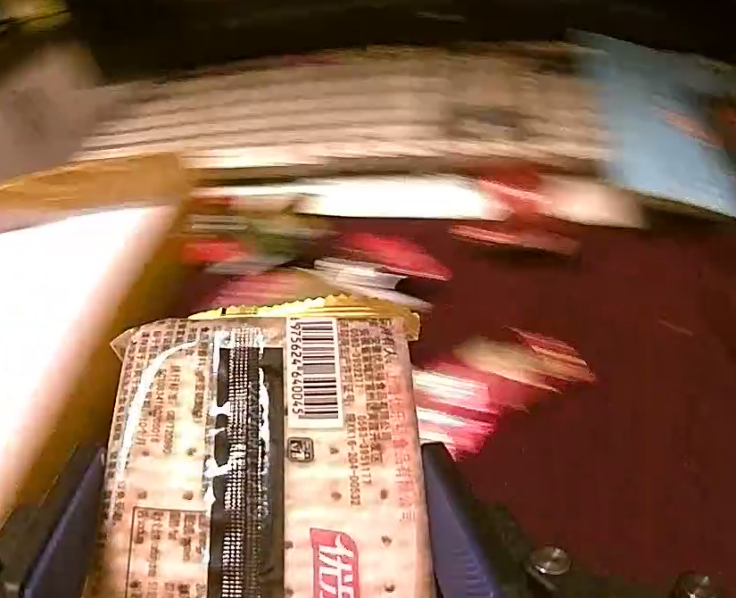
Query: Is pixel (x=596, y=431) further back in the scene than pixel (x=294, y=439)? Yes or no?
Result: Yes.
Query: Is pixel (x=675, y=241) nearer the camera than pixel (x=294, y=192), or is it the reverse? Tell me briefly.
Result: pixel (x=675, y=241)
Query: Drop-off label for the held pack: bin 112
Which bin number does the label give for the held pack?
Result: The label says bin 112.
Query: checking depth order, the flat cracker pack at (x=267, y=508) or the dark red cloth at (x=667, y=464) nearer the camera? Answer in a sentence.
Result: It's the flat cracker pack.
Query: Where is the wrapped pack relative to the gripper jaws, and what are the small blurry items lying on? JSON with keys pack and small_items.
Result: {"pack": "between the two gripper jaws", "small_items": "on the dark red surface"}
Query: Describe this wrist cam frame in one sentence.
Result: A gripper with dark blue jaws holds a wrapped snack pack with a barcode, while a dark red surface with scattered small colourful items blurs behind it.
